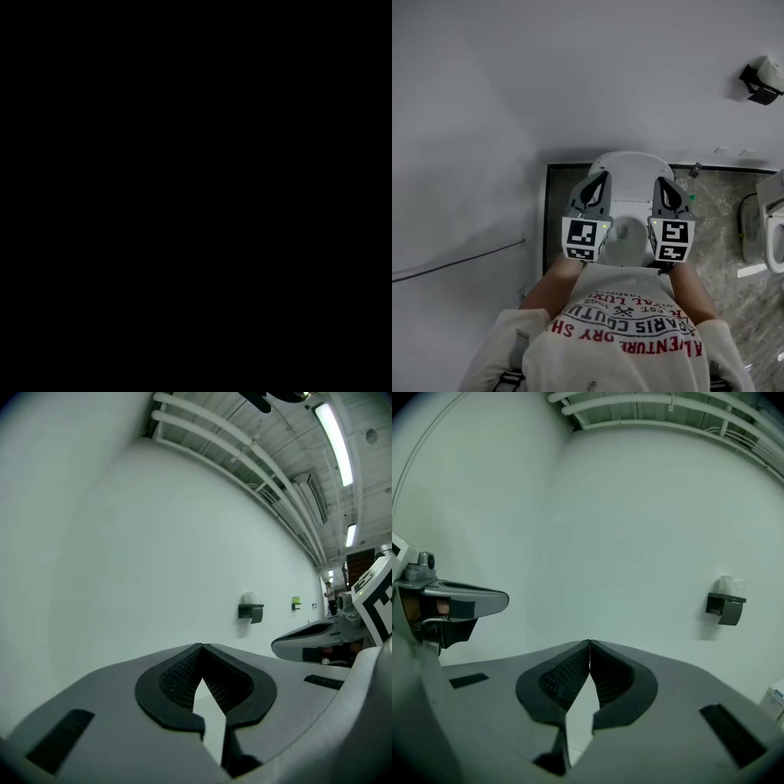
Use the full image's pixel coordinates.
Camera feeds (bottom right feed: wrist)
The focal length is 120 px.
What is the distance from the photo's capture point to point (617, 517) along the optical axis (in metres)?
0.554

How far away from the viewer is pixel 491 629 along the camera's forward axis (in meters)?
0.516

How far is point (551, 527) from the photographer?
2.238 ft

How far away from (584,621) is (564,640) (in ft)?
0.649

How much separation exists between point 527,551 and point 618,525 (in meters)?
0.583

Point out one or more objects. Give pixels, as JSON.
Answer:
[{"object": "paper holder", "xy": [726, 607]}]

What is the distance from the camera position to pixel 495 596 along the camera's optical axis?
11.6cm

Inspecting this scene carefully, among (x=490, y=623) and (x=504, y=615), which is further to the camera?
(x=504, y=615)

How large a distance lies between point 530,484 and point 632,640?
1132 mm

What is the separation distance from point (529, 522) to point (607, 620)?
0.773 meters

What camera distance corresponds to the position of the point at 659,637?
0.507 m

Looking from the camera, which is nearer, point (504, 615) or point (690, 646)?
point (690, 646)

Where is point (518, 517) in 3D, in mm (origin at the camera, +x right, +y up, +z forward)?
(-419, 422, 572)

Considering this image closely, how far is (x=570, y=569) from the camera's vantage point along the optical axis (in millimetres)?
646

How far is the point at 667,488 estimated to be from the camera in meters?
0.450

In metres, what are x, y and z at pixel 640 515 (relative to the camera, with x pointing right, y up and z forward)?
(0.278, 0.381, 0.514)

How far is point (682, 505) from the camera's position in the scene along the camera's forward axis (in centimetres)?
43.3
